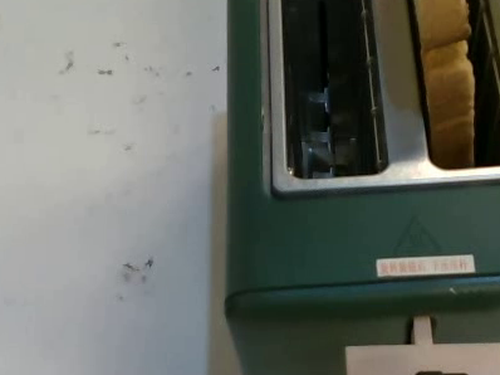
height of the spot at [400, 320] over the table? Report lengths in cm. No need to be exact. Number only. 15
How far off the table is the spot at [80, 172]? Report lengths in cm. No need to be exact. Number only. 0
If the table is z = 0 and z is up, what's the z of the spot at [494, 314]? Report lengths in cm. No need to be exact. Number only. 15
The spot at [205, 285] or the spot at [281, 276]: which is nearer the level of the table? spot at [205, 285]
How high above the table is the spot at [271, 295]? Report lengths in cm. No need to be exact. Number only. 16
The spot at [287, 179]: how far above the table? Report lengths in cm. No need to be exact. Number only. 16
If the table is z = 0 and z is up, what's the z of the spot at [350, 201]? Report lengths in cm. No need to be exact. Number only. 16
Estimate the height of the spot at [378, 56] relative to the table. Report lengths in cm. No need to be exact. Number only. 16
